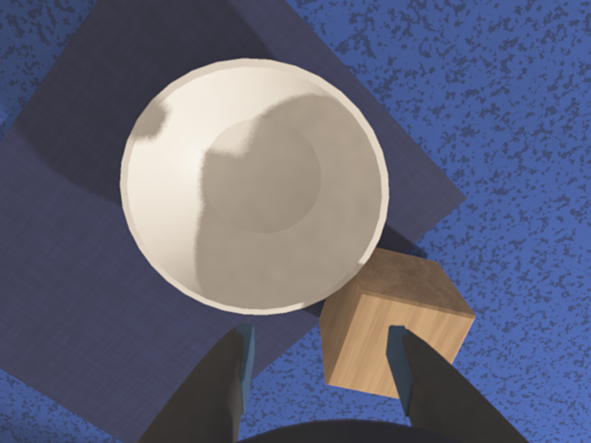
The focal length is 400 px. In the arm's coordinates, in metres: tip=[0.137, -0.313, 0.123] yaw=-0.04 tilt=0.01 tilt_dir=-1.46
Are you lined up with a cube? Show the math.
Cube: pixel (383, 304)
Where the gripper would land: (312, 252)
Offset right in the image ~ 0.030 m
Offset up in the image ~ -0.007 m
Image right, in the arm's axes = (cos(yaw), sin(yaw)) = (cos(-0.04), sin(-0.04)) = (0.999, -0.040)
Image up, in the arm's axes = (-sin(yaw), cos(yaw)) = (0.040, 0.999)
Move = offset right * image right + offset up * image up = 0.030 * (0.999, -0.040) + (-0.007) * (0.040, 0.999) = (0.030, -0.008) m
Target = tip + move = (0.137, -0.313) + (0.030, -0.008) = (0.167, -0.321) m
Distance to move = sqrt(0.030**2 + (-0.008)**2) = 0.031 m
Lined up (within 0.02 m)? 0.031 >= 0.02, so no
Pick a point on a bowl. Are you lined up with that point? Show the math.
Bowl: pixel (254, 186)
Where the gripper would land: (312, 252)
Offset right in the image ~ -0.031 m
Offset up in the image ~ 0.033 m
Image right, in the arm's axes = (cos(yaw), sin(yaw)) = (cos(-0.04), sin(-0.04)) = (0.999, -0.040)
Image up, in the arm's axes = (-sin(yaw), cos(yaw)) = (0.040, 0.999)
Move = offset right * image right + offset up * image up = -0.031 * (0.999, -0.040) + 0.033 * (0.040, 0.999) = (-0.030, 0.034) m
Target = tip + move = (0.137, -0.313) + (-0.030, 0.034) = (0.107, -0.279) m
Distance to move = sqrt((-0.030)**2 + 0.034**2) = 0.045 m
Lined up (within 0.02 m)? 0.045 >= 0.02, so no
